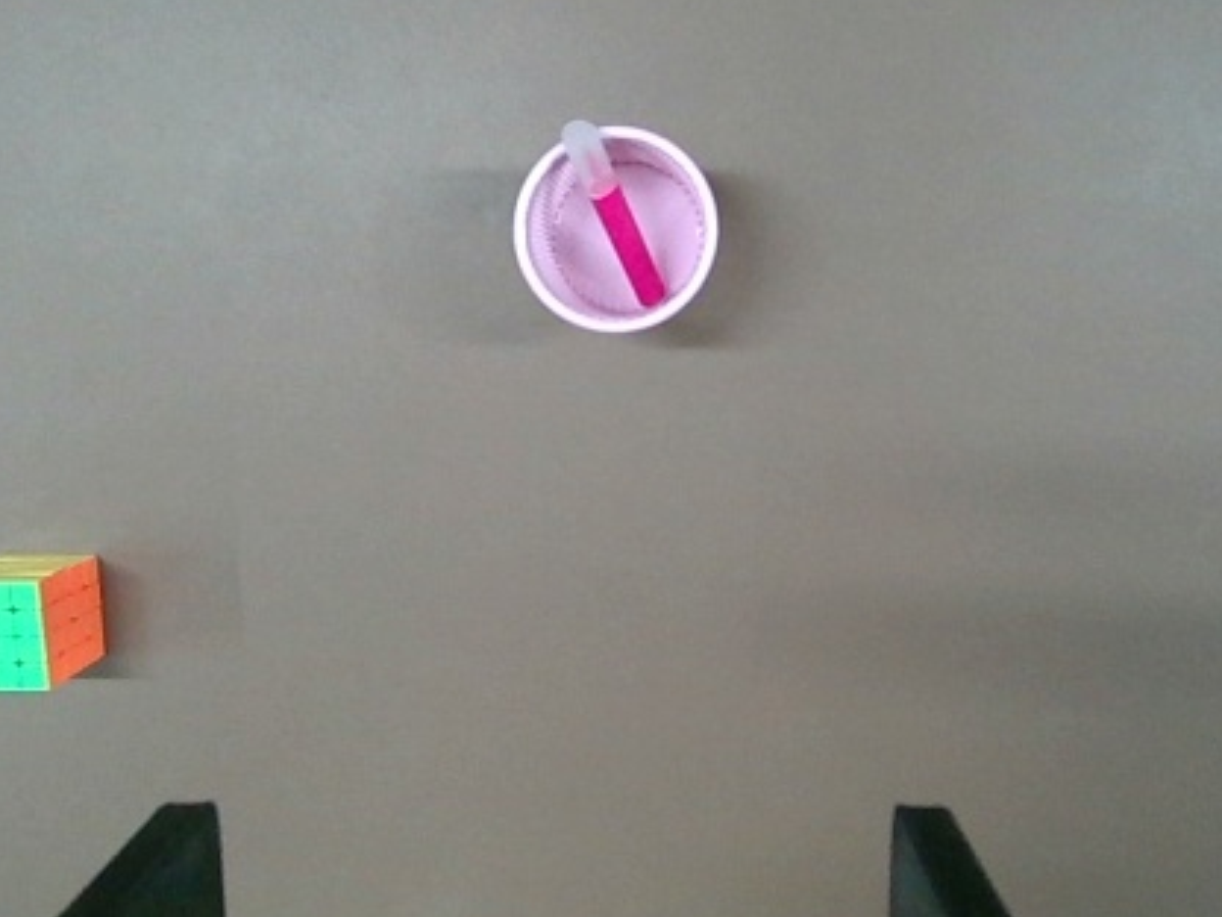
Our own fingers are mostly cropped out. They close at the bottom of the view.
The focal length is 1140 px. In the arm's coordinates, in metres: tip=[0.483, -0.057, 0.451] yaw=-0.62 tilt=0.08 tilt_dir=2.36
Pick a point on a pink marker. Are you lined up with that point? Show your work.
Pink marker: pixel (586, 154)
Spot straight below the gripper: (676, 494)
Gap right in the image ≈ -0.034 m
Gap up in the image ≈ 0.163 m
Image right, in the arm's axes = (cos(yaw), sin(yaw)) = (cos(-0.62), sin(-0.62)) = (0.814, -0.581)
Image up, in the arm's axes = (-sin(yaw), cos(yaw)) = (0.581, 0.814)
Move = gap right × image right + gap up × image up = -0.034 × (0.814, -0.581) + 0.163 × (0.581, 0.814) = (0.067, 0.152) m
Target = tip + move = (0.483, -0.057) + (0.067, 0.152) = (0.550, 0.095) m
Distance to move = √(0.067² + 0.152²) = 0.166 m
Lined up (within 0.02 m)? 0.166 ≥ 0.02, so no
